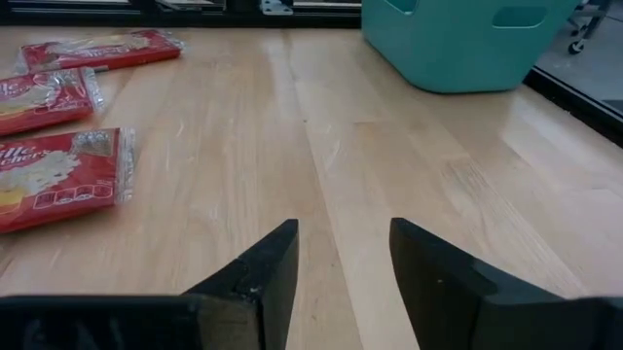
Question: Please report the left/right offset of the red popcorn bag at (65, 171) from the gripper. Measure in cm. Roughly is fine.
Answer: Left: 18 cm

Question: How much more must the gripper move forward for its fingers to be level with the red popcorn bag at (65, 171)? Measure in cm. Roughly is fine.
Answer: 10 cm

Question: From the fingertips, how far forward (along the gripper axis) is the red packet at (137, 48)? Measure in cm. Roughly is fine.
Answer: 33 cm

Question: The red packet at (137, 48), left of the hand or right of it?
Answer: Left

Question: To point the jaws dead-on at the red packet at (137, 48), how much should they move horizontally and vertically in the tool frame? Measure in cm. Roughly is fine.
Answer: Left: 23 cm; up: 7 cm

